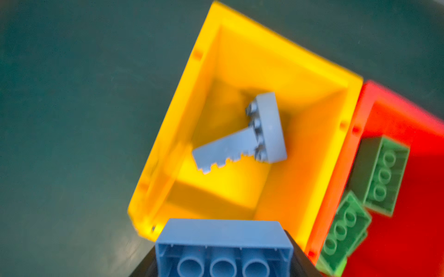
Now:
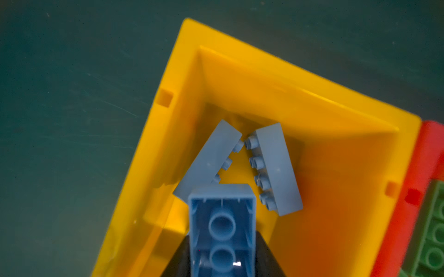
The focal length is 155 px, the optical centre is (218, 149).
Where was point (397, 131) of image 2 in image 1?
[347, 87]
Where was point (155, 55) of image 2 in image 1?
[173, 37]
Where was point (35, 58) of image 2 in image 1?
[71, 31]
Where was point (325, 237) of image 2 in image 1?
[302, 168]
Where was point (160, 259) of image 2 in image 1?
[171, 203]
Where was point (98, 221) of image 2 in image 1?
[119, 172]
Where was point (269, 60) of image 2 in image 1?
[267, 36]
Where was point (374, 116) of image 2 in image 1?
[333, 78]
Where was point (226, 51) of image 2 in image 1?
[239, 27]
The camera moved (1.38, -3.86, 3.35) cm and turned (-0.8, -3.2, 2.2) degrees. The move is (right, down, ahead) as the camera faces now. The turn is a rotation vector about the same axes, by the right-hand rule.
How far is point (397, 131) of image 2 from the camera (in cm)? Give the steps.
Match in image 1: (347, 87)
Lens distortion: small
Corrected for the turn = (347, 87) rotated by (0.8, 3.2, -2.2) degrees = (361, 76)
Disparity in y = 76 - 131 = -55 px
Pixels from centre = 76 - 149 = -73 px
Depth = (focal length × move down - pixels from centre × move ahead) / disparity = (155 × (-3.86) - (-73) × 3.35) / (-55) = (-598.3 - (-244.55)) / (-55) = -353.75 / (-55) = 6.4 cm
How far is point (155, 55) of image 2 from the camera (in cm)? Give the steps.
Match in image 1: (173, 37)
Lens distortion: small, but non-square pixels can throw off triangulation
Depth by eye ≈ 14.8 cm
